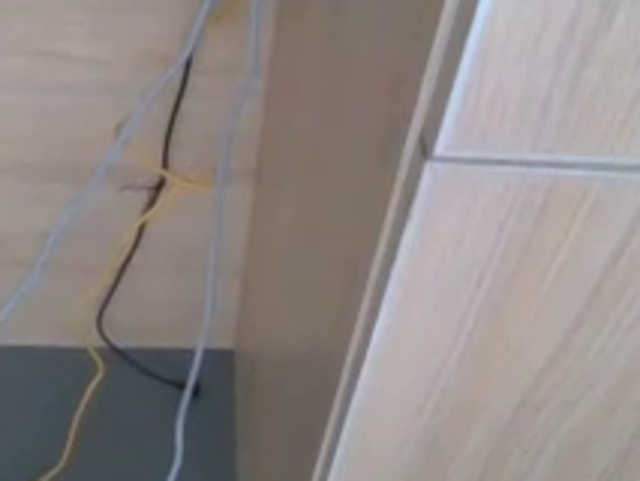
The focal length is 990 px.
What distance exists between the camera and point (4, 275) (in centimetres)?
113.3

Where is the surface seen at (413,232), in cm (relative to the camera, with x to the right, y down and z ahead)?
(4.0, -0.2, 44.9)

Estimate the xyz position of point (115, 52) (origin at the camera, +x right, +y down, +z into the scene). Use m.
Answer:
(-0.191, -0.171, 0.910)

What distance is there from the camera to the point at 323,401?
58.0cm

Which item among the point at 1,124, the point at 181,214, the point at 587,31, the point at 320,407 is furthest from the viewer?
the point at 181,214

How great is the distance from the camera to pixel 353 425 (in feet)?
1.825

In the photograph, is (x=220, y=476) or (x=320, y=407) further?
(x=220, y=476)

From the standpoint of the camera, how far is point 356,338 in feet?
1.679

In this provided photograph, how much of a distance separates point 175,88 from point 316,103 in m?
0.351

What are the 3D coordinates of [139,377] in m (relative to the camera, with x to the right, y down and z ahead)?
(-0.225, 0.173, 1.210)

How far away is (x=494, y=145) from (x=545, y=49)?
0.165 ft

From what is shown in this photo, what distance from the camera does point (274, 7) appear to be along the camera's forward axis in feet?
2.804

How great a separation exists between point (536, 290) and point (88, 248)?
28.31 inches

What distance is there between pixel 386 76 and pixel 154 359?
0.851 m

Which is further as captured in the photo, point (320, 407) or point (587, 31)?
point (320, 407)

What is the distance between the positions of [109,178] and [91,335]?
0.912ft

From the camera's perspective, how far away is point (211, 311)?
47.07 inches

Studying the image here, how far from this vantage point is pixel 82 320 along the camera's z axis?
47.35 inches

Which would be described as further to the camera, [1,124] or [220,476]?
[220,476]

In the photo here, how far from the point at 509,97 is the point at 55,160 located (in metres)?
0.708

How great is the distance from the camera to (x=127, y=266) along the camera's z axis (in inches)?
44.62

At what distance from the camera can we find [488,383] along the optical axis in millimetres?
545

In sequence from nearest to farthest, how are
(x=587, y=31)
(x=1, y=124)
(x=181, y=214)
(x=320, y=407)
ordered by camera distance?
(x=587, y=31) < (x=320, y=407) < (x=1, y=124) < (x=181, y=214)
